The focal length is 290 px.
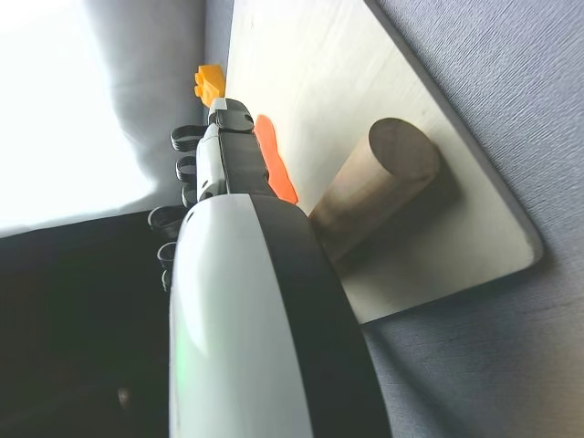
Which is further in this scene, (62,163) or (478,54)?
(62,163)

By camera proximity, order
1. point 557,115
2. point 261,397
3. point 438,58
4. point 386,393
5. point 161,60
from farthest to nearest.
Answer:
1. point 161,60
2. point 386,393
3. point 438,58
4. point 557,115
5. point 261,397

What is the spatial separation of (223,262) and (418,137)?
0.243 feet

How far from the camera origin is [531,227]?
8.3 cm

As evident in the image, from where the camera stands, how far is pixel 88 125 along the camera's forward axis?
328mm

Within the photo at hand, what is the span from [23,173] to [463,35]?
19.13 inches

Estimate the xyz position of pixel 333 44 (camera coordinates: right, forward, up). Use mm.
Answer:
(14, 126, 89)

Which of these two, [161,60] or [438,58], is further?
[161,60]

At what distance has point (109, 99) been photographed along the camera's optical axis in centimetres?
31.0

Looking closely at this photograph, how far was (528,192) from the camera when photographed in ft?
0.270

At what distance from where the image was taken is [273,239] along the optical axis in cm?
7.1

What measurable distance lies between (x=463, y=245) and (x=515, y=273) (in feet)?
0.059

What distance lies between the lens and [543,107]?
0.242ft

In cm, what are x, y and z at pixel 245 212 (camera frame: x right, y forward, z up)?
(-1.5, 7.6, 0.8)

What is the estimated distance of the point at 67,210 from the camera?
43.2cm

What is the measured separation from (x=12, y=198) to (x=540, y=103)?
0.553 meters

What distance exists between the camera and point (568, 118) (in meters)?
0.070

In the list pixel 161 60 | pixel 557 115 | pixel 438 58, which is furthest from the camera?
pixel 161 60

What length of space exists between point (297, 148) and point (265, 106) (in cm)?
4.8

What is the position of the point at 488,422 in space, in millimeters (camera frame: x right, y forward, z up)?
(79, 118, -76)

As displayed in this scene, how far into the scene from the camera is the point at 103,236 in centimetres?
50.6

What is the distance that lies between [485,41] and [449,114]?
2.1 cm
